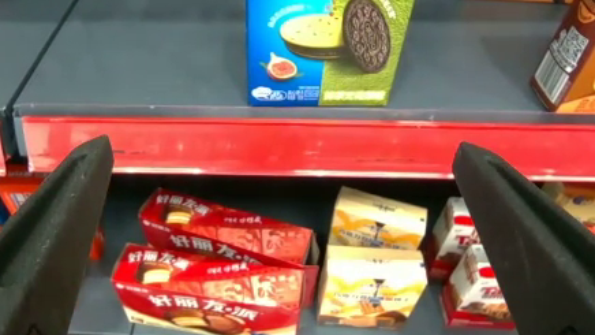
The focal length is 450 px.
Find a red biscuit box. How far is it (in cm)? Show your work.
Pixel: (197, 294)
Edges: (112, 280), (298, 310)
Span in pixels = √((298 − 112)² + (310 − 280)²) = 188 px
True span ≈ 22.9 cm
Depth = focal length × true span / span in pixels = 450 × 22.9 / 188 = 54.8 cm
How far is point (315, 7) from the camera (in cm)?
25.3
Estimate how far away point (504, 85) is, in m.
0.324
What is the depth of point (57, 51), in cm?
36.1
